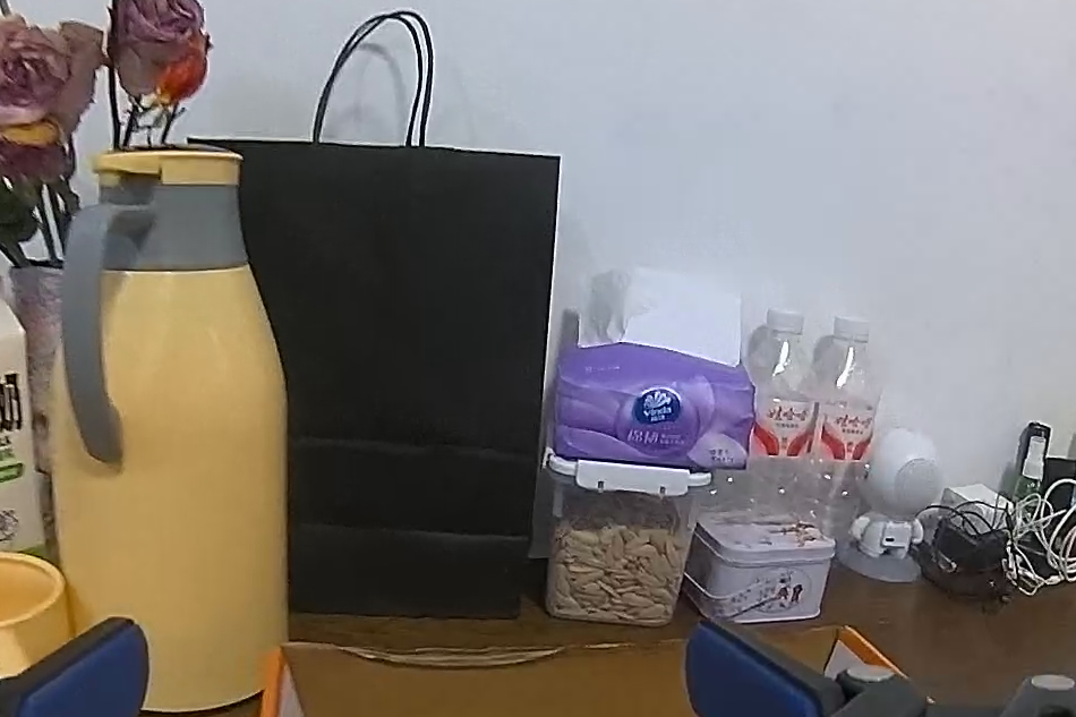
Does dragging the tall yellow jug leftward take it away from the middle of the image?
Yes.
In a left-to-right scan of the image, is the tall yellow jug met before or after the midpoint?
Before.
